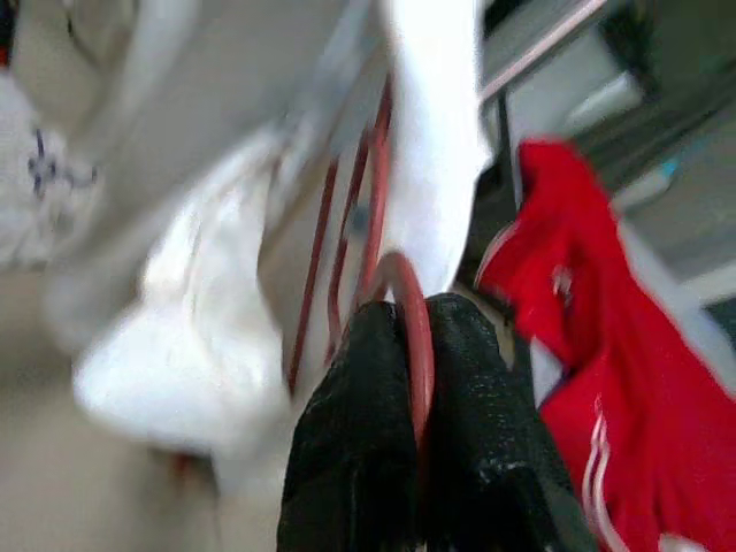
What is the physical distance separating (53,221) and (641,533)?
930 mm

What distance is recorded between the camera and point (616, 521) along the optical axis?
0.269m

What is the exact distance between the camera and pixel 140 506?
82.0 centimetres

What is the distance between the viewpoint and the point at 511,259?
392 mm

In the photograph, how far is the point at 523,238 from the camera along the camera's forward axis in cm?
40.8

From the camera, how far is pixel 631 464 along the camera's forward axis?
12.67 inches

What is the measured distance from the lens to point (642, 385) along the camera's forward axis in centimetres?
38.3

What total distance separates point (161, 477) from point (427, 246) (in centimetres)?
91.6

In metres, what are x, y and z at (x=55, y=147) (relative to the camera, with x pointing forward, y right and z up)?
(0.865, -0.592, 0.232)

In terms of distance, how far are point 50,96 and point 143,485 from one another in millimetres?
796

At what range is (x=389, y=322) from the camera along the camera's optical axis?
0.078m

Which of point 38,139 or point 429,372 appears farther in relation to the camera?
point 38,139

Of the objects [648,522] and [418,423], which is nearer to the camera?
[418,423]

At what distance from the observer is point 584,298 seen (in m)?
0.401

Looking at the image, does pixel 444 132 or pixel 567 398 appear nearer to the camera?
pixel 444 132

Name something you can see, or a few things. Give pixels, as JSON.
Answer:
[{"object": "hanger", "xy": [413, 307]}]

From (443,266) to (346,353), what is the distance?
0.056 m

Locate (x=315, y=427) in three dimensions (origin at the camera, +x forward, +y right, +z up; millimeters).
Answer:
(62, -7, -21)
